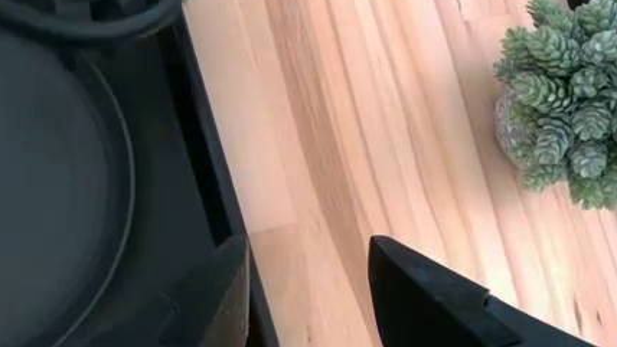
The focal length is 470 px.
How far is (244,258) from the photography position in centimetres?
9.4

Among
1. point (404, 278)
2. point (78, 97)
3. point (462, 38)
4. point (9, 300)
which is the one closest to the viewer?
point (404, 278)

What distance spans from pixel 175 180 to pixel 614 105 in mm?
286

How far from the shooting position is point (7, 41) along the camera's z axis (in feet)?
1.003

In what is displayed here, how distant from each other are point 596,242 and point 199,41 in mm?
371

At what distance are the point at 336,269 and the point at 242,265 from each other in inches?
10.65

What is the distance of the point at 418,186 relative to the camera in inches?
14.99

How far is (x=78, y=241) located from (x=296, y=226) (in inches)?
5.98

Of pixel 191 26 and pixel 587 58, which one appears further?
pixel 191 26

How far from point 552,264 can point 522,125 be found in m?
0.140

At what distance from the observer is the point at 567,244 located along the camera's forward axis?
412 millimetres

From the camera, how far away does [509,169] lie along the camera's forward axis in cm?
40.5

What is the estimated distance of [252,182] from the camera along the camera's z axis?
0.344 m

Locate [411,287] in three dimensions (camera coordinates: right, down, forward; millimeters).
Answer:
(17, 19, 81)

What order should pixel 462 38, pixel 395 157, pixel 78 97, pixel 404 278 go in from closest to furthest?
pixel 404 278 < pixel 78 97 < pixel 395 157 < pixel 462 38

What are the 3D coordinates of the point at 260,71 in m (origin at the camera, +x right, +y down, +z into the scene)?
(-0.037, -0.078, 0.356)

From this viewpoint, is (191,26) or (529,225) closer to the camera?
(191,26)

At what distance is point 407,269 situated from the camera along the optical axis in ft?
0.283

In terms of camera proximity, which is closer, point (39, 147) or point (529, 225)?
point (39, 147)

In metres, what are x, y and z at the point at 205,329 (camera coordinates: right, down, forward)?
(-0.014, 0.022, 0.064)

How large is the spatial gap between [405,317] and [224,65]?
0.297 metres

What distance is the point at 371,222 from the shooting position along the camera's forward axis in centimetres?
36.6

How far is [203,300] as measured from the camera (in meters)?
0.073
